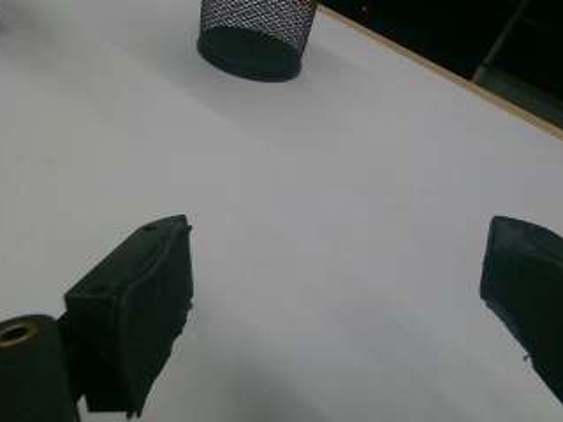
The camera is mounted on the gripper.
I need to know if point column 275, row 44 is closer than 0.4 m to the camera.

yes

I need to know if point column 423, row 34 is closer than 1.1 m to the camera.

no

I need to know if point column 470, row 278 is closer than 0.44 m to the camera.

yes

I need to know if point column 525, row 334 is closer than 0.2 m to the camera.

yes

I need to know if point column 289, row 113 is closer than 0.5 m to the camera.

yes

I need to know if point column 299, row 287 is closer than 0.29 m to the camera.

yes

